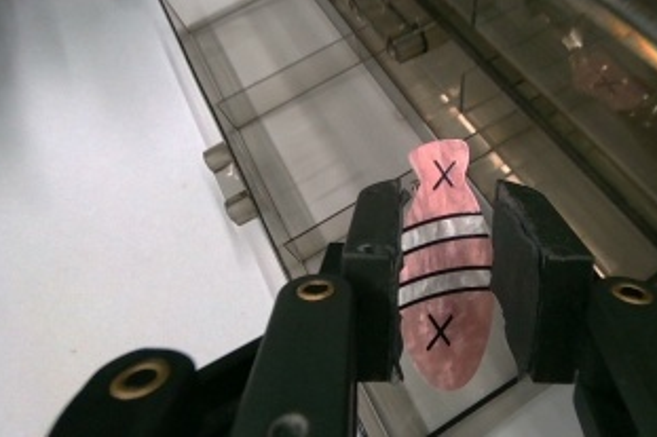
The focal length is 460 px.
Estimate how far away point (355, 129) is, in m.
0.193
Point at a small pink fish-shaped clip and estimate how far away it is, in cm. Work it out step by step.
Location: (446, 300)
Edges: (446, 140), (446, 389)
Apparent span = 389 − 140 = 249 px
Actual span ≈ 4.8 cm
Depth = focal length × actual span / apparent span = 460 × 4.8 / 249 = 8.9 cm
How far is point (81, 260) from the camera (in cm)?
17.8
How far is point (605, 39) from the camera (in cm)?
8.0
